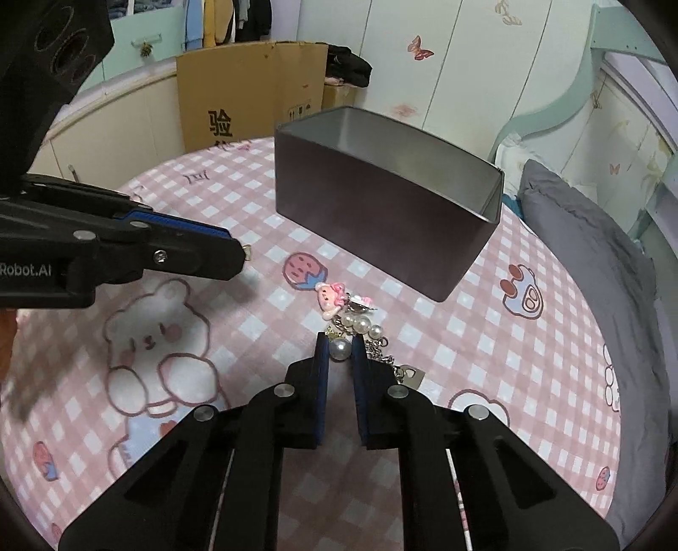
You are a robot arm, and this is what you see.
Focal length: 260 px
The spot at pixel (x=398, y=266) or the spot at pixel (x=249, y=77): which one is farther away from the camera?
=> The spot at pixel (x=249, y=77) is deeper.
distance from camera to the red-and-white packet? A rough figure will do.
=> This photo doesn't show any red-and-white packet.
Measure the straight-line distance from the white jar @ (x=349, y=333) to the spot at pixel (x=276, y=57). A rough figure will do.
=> There isn't a white jar in this view.
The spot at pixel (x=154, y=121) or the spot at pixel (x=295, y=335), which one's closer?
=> The spot at pixel (x=295, y=335) is nearer.
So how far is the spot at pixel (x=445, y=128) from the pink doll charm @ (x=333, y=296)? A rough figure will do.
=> I get 130 centimeters.
